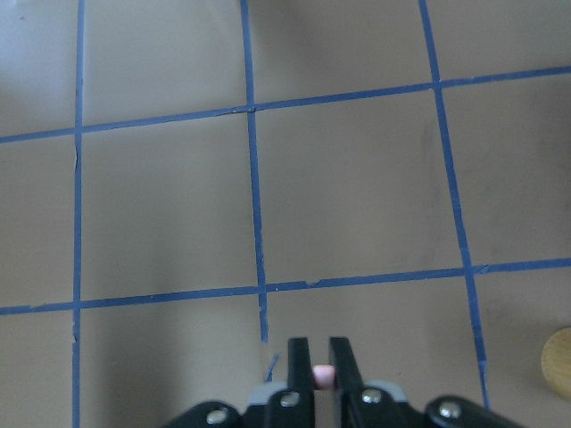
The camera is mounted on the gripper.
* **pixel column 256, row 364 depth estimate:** 48.9 cm.
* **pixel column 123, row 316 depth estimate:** 51.7 cm.
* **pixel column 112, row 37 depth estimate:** 59.1 cm.
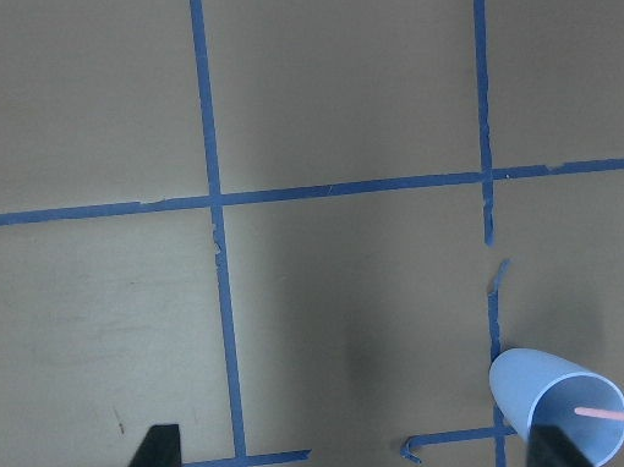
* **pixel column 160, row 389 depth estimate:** 49.9 cm.
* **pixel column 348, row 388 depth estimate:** 51.2 cm.
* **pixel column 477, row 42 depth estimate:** 49.3 cm.
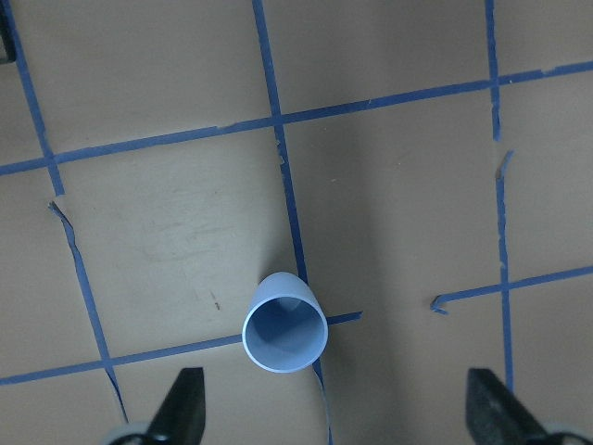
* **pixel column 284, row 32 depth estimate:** 43.8 cm.
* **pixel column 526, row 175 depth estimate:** 49.2 cm.
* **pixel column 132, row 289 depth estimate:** 48.1 cm.
